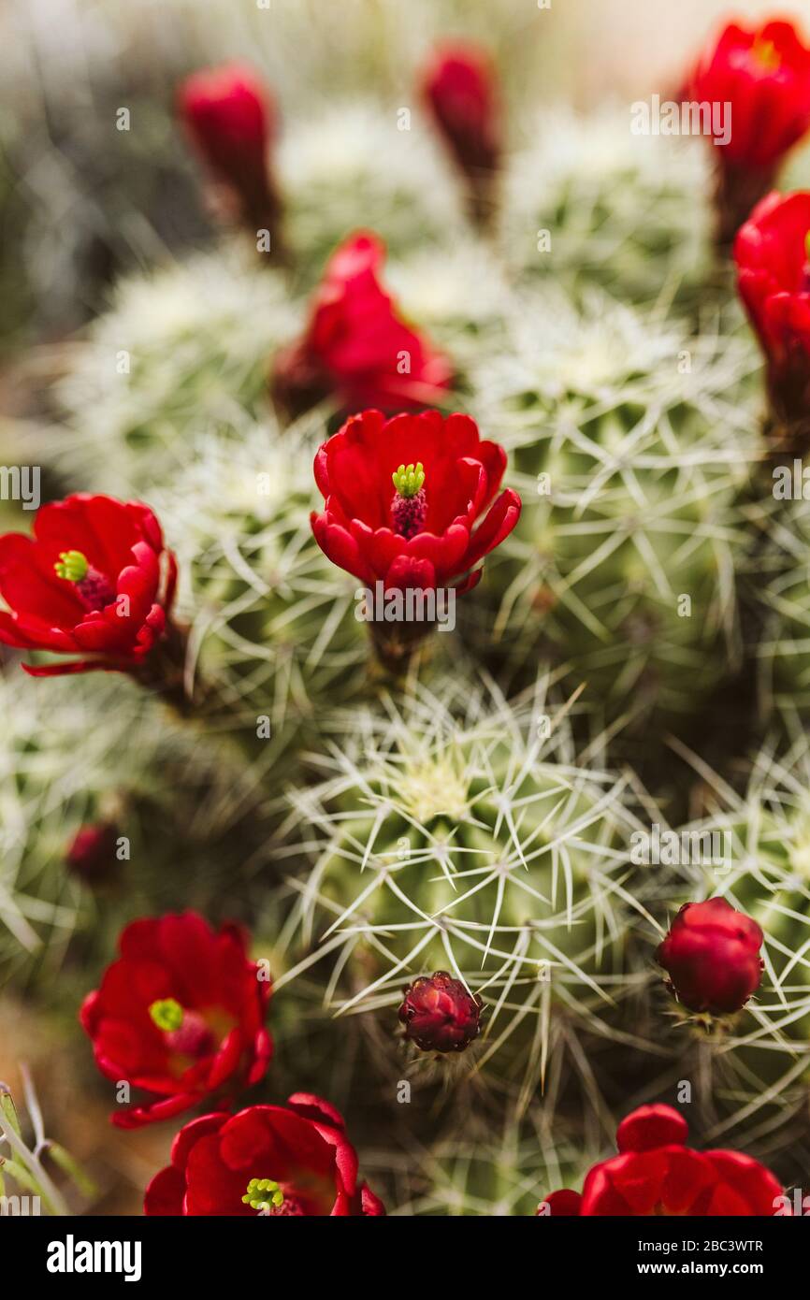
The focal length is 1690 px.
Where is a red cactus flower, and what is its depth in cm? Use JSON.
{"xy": [670, 1176], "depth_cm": 30.4}
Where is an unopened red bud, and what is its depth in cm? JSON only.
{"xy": [713, 957], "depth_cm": 29.6}
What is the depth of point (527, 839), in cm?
31.2
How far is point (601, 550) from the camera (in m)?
0.344
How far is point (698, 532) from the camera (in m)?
0.348
